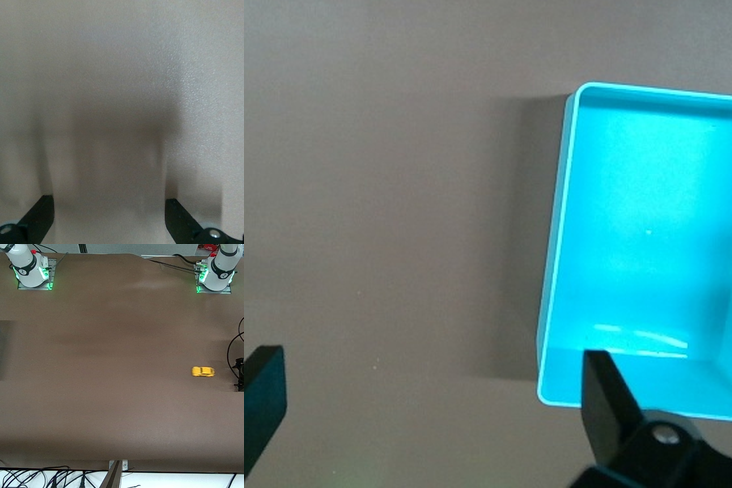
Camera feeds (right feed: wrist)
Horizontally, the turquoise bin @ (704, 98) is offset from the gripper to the right.
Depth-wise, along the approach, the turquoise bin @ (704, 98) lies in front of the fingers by 311 mm.
